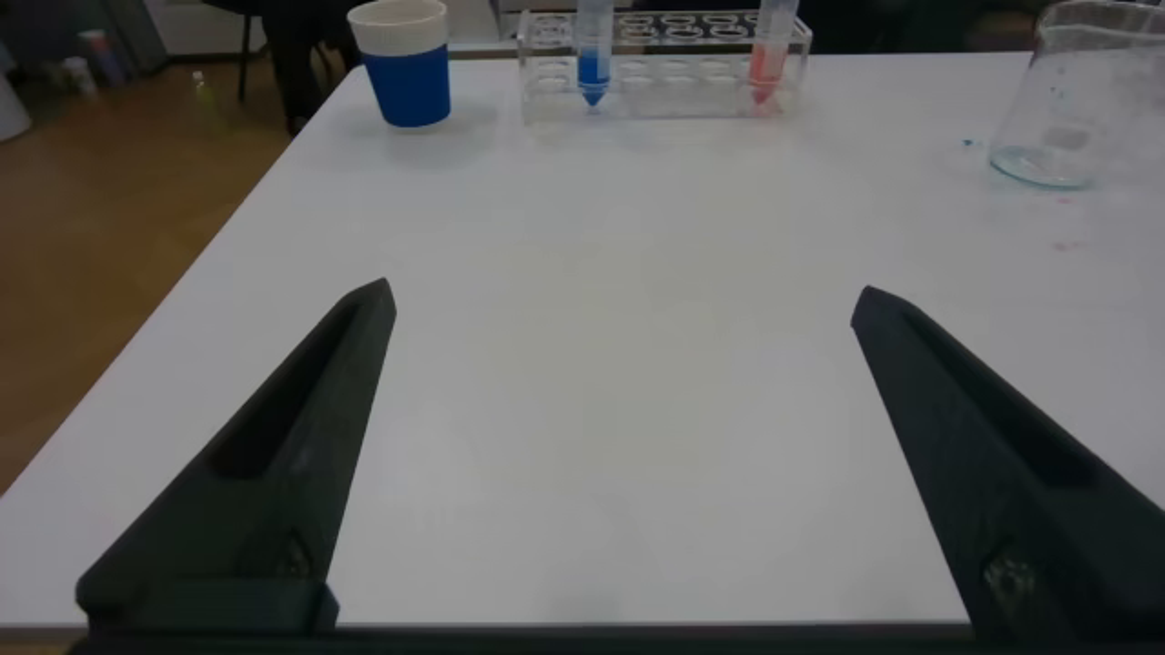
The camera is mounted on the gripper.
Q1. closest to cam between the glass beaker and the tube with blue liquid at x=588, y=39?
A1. glass beaker

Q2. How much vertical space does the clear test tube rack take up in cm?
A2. 6.1

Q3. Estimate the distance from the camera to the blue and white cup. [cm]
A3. 44.6

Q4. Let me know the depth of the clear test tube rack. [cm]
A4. 51.7

